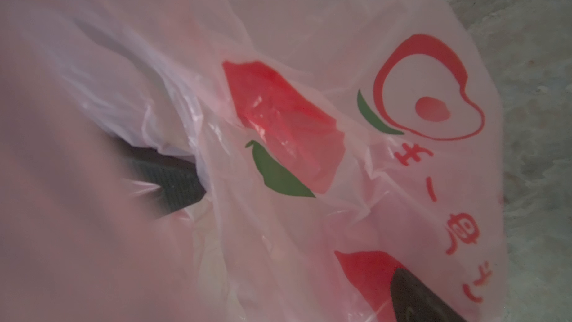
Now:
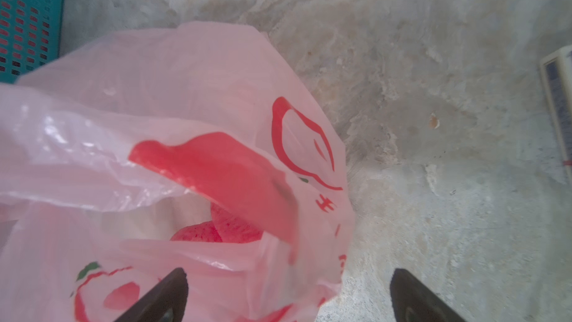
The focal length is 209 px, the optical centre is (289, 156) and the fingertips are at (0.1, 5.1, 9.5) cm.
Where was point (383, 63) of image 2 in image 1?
out of view
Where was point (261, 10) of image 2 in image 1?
out of view
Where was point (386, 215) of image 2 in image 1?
[553, 283]
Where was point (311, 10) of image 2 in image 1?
[558, 11]
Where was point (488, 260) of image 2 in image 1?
out of view
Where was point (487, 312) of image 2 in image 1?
out of view
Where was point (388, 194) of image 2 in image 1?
[567, 262]
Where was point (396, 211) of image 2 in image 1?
[569, 285]
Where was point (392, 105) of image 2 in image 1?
out of view
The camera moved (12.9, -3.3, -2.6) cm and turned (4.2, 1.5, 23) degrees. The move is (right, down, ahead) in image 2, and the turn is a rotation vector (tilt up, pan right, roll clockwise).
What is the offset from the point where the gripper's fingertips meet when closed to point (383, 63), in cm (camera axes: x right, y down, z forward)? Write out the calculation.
In image 1: out of view, so can't triangulate
Depth ≈ 18.4 cm
Right of the camera ≈ 8.4 cm
Down from the camera ≈ -7.7 cm
From the fingertips = (right, down, depth) − fingertips = (8.4, -7.7, 18.4) − (0.1, 5.1, 9.5) = (8.3, -12.8, 8.9) cm
If I closed now, would that point be between the fingertips? no
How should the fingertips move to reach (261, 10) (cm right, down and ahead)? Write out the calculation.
In image 1: out of view, so can't triangulate
Depth ≈ 22.2 cm
Right of the camera ≈ -2.9 cm
Down from the camera ≈ -14.5 cm
From the fingertips = (right, down, depth) − fingertips = (-2.9, -14.5, 22.2) − (0.1, 5.1, 9.5) = (-3.0, -19.6, 12.7) cm
If I closed now, would that point be between the fingertips? no
